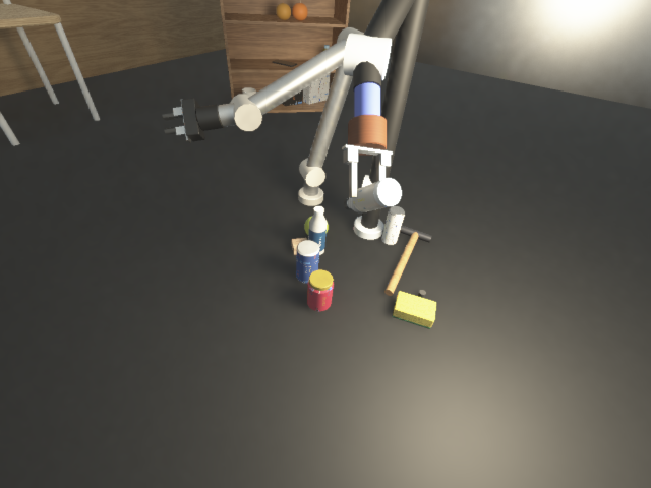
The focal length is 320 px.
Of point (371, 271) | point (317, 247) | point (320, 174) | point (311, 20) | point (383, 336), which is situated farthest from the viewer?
point (311, 20)

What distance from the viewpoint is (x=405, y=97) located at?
85.7cm

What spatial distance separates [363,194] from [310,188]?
1.945ft

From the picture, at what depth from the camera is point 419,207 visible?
1.30 m

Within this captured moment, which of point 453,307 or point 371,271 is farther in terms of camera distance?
point 371,271

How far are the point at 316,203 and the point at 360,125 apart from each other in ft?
1.99

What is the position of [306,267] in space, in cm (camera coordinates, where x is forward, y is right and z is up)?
(90.9, -5.4, -6.8)

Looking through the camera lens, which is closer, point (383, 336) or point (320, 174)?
point (383, 336)

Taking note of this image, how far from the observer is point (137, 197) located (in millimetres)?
1218

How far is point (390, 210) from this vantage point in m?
1.04

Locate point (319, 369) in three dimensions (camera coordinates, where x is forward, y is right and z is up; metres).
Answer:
(0.763, -0.013, -0.302)

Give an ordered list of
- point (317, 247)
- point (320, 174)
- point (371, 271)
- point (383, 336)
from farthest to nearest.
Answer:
point (320, 174)
point (371, 271)
point (317, 247)
point (383, 336)

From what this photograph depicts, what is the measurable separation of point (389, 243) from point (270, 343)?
21.01 inches

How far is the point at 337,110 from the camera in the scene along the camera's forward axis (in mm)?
1046

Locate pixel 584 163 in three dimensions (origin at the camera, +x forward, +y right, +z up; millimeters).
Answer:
(1715, 1399, 437)

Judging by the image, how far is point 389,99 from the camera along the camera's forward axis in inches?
33.88

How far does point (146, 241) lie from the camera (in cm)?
104.6

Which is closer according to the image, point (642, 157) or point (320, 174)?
point (320, 174)

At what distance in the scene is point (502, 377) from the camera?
30.67 inches

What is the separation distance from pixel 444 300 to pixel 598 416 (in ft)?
1.36

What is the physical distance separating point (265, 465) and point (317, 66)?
3.261ft

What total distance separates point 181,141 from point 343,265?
111.8 cm

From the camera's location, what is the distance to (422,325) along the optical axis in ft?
2.85
